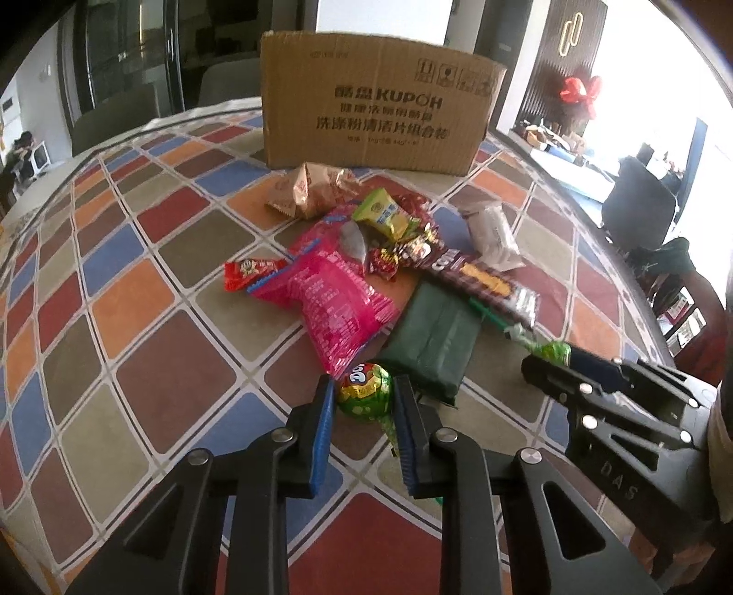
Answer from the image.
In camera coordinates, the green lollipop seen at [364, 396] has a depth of 10.9 cm.
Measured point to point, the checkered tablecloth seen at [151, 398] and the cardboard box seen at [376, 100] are 28.9 cm apart.
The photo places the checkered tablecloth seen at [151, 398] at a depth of 12.1 cm.
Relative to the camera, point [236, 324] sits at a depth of 15.5 cm.
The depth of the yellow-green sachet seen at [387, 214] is 18.0 cm.
